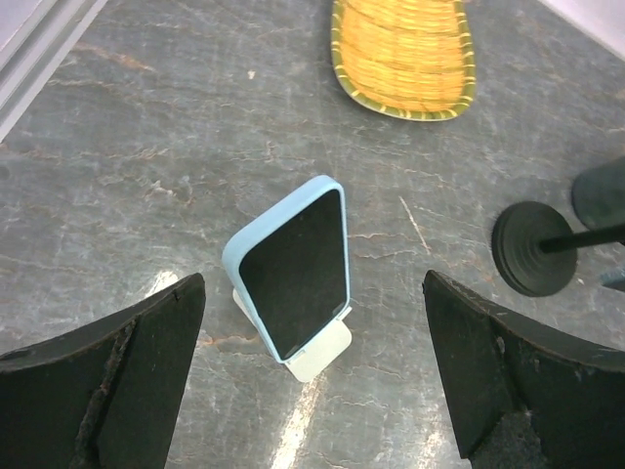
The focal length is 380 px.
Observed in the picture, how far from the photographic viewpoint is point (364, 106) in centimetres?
42.0

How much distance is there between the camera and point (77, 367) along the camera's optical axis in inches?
2.81

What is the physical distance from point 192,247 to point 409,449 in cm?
28.2

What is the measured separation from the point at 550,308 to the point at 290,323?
13.51 inches

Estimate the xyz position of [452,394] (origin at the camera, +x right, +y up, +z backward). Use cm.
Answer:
(4.2, -4.9, -11.9)

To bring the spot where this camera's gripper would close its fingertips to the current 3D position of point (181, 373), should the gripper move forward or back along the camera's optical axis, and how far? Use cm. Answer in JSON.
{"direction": "back", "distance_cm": 2.5}

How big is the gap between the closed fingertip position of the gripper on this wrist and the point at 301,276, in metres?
0.080

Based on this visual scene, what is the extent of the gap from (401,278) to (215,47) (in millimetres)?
303

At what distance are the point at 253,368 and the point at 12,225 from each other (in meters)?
0.233

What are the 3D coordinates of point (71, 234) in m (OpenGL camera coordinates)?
(-0.208, 0.001, -0.320)

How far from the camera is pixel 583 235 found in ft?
1.245

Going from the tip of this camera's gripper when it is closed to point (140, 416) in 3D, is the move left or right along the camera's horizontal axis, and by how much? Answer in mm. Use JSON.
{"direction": "left", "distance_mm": 44}

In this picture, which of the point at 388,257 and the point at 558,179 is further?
the point at 558,179

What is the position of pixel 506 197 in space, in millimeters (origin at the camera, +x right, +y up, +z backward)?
(223, 45, -452)

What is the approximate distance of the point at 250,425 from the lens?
0.332m

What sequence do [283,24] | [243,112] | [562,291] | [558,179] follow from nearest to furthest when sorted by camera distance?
1. [243,112]
2. [283,24]
3. [562,291]
4. [558,179]

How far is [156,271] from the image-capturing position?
333 mm

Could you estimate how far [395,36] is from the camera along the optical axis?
0.437 m

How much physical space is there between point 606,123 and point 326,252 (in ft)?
1.686

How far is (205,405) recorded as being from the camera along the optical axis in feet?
1.067

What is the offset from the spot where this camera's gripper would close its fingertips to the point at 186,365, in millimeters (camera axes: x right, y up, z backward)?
(-43, -26, 19)

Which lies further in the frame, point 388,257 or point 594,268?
point 594,268

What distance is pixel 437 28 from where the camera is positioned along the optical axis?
44.3 centimetres

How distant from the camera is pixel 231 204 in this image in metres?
0.362

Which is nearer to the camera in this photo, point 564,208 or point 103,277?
point 103,277

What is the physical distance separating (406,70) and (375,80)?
0.151 feet

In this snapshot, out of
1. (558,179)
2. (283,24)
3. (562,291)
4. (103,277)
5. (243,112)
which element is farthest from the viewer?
(558,179)
